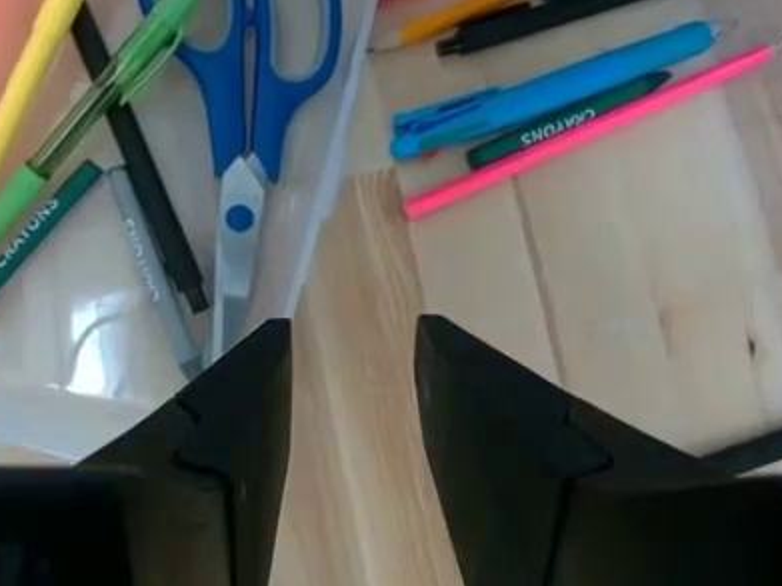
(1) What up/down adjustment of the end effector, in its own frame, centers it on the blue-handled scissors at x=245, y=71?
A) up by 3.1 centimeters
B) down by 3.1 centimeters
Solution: A) up by 3.1 centimeters
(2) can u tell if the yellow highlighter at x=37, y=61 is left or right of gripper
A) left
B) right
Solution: A) left
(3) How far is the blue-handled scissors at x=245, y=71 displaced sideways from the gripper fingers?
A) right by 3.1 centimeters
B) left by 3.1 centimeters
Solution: B) left by 3.1 centimeters
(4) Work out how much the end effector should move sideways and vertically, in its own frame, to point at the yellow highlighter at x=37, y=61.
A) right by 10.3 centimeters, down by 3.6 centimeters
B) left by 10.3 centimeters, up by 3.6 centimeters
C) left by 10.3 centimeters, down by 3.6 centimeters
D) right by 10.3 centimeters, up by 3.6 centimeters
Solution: B) left by 10.3 centimeters, up by 3.6 centimeters
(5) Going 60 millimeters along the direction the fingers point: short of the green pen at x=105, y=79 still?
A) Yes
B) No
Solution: A) Yes
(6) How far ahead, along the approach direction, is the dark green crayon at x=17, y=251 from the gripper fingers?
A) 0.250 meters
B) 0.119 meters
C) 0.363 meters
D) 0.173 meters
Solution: B) 0.119 meters
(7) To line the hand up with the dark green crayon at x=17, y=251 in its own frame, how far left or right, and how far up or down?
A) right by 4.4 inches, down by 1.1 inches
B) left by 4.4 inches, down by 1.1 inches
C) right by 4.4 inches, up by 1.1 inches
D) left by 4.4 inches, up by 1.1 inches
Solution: B) left by 4.4 inches, down by 1.1 inches
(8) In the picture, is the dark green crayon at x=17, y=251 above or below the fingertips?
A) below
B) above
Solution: B) above
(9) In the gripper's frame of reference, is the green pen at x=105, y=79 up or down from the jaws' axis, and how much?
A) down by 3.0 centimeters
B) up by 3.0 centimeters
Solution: B) up by 3.0 centimeters
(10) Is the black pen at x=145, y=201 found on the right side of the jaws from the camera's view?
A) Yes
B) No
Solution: B) No
